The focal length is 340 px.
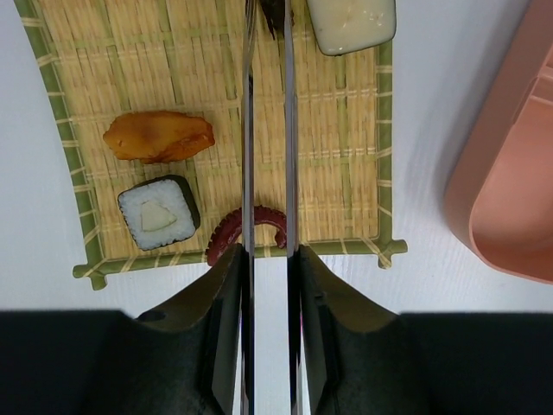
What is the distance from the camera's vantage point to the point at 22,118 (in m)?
0.221

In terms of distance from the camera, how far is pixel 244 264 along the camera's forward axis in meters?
0.124

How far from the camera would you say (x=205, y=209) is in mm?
235

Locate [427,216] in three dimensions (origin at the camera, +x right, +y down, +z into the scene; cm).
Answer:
(10.7, 0.4, 24.0)

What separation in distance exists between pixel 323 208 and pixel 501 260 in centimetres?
12.1

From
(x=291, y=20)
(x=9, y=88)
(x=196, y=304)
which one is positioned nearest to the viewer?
(x=196, y=304)

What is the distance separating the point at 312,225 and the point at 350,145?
59 millimetres

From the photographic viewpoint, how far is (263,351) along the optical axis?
27.9 centimetres

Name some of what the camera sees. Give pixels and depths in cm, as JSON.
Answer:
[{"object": "pink lunch box", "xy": [510, 190], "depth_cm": 23.0}, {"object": "white block", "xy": [352, 19], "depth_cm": 17.3}, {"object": "sushi roll", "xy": [158, 213], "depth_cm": 21.0}, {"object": "yellow woven mat", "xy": [346, 199], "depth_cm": 22.7}]

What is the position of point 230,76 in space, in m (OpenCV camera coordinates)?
(-0.030, -0.084, 0.209)

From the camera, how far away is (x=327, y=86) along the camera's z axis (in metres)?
0.209

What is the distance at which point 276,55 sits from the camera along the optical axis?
205 millimetres

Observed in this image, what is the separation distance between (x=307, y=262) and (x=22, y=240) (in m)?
0.239

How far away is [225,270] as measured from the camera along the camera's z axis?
0.110 metres

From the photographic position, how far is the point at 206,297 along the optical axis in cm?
8.7

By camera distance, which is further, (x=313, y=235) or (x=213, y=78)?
(x=313, y=235)

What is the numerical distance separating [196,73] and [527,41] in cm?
19.1
